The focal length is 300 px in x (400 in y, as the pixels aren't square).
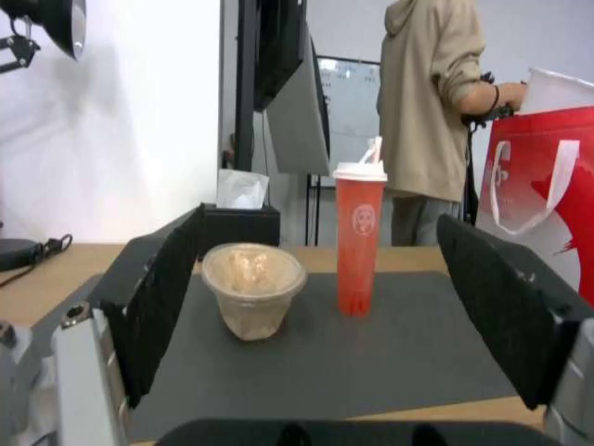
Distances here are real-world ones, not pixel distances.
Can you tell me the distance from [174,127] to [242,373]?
2.061 feet

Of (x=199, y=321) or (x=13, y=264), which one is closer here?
(x=199, y=321)

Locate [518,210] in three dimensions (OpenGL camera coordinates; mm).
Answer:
(419, 17, -558)

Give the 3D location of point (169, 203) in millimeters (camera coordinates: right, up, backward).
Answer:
(-353, 41, -830)

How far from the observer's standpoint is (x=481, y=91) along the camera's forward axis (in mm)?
1113

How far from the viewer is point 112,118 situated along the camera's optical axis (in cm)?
78.2

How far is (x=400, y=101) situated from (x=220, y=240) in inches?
37.09

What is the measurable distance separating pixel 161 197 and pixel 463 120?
3.734ft

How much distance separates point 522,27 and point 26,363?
411.3 cm

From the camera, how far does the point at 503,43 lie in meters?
3.03

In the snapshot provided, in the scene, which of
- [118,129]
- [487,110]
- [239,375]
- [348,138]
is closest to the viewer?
[239,375]

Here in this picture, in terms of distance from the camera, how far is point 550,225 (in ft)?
1.71

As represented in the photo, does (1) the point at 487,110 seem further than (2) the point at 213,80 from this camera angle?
Yes

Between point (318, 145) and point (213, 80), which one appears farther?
point (318, 145)

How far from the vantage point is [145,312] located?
8.5 cm

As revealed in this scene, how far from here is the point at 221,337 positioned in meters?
0.41

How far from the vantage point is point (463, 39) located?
1123 millimetres

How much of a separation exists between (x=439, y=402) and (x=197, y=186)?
71.0cm

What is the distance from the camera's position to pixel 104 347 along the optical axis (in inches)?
2.81

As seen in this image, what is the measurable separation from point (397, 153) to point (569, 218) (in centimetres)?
82.2

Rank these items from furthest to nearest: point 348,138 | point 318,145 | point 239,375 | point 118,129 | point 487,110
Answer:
point 348,138 > point 318,145 > point 487,110 > point 118,129 > point 239,375

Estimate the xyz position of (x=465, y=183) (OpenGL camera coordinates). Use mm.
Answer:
(773, 137, -1358)

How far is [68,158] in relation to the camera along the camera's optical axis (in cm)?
77.0
